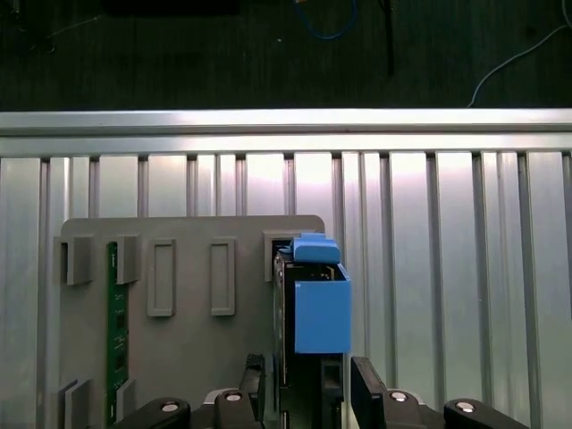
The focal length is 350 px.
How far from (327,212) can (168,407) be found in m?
0.208

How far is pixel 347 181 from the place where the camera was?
0.950 ft

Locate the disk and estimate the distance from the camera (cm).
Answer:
[310,312], 12.5 cm

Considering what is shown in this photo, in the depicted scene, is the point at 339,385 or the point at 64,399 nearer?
the point at 339,385

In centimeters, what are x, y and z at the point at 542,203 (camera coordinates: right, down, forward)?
(21.6, -1.3, 29.5)

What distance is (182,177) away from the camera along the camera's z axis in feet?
0.931

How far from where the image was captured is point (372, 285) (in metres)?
0.286

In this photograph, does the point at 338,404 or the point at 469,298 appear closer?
the point at 338,404

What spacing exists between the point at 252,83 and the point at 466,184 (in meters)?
0.943

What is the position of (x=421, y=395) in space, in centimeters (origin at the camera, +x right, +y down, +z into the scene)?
(10.9, 14.3, 28.3)

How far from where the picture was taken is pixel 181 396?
0.268 metres

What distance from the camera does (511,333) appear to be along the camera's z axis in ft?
0.945

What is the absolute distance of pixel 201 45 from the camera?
1.109 meters

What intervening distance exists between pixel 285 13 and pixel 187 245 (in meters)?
1.089

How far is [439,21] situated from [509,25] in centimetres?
23.9

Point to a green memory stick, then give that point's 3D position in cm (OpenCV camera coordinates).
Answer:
[113,331], at (-12.2, 7.9, 24.7)

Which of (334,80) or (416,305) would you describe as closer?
(416,305)

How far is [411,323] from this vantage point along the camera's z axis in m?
0.286

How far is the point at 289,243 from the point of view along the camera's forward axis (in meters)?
0.259
